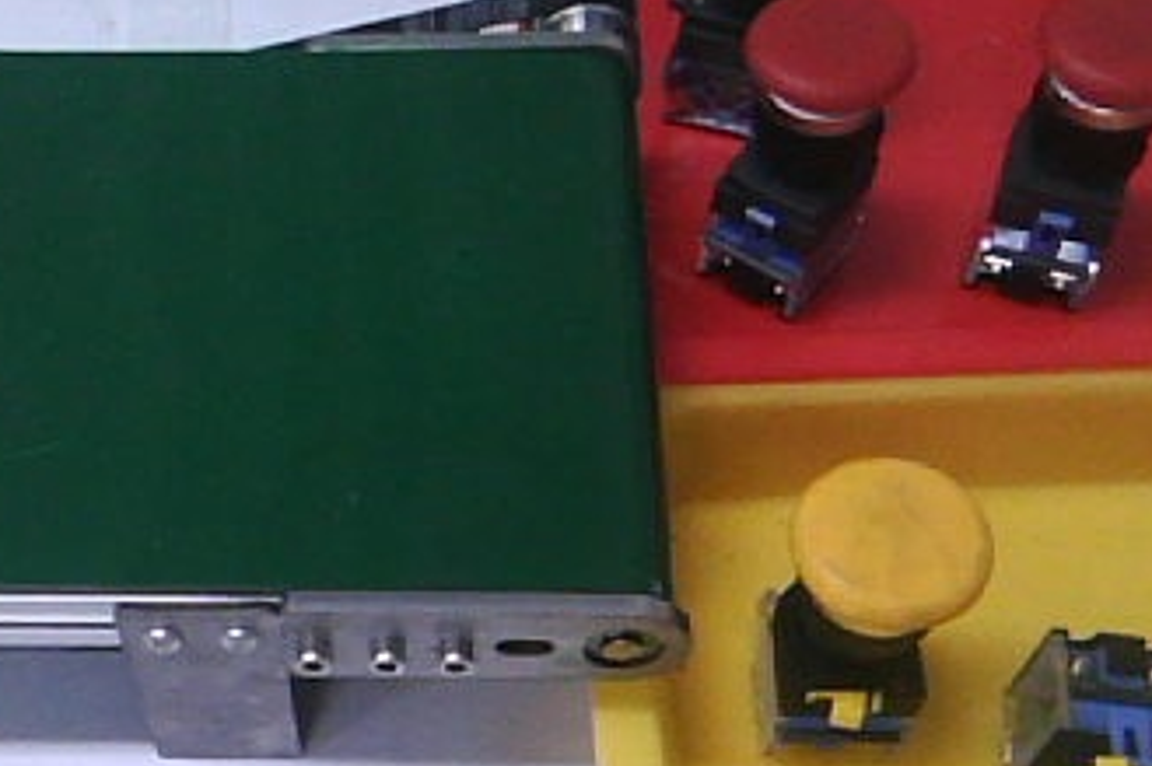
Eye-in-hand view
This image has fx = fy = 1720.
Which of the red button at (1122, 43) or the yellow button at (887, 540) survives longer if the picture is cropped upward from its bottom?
the red button

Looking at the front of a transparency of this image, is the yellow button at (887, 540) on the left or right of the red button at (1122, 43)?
left

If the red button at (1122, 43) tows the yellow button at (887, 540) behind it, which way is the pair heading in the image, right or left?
right

